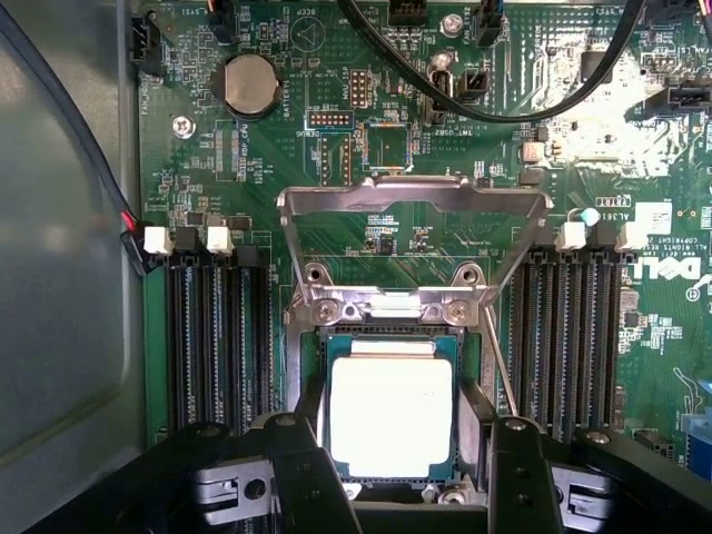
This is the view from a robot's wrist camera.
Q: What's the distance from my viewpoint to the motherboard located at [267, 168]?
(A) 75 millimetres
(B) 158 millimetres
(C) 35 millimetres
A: (B) 158 millimetres
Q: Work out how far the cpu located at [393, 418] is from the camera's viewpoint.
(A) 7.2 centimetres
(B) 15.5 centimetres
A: (B) 15.5 centimetres
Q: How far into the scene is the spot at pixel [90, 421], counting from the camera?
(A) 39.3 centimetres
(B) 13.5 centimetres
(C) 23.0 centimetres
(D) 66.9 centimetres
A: (B) 13.5 centimetres
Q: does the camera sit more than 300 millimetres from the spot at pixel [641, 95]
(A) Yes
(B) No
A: (B) No
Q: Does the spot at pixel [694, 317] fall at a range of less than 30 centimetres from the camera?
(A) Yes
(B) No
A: (A) Yes
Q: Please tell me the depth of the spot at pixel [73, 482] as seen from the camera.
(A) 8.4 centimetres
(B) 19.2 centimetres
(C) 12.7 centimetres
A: (C) 12.7 centimetres
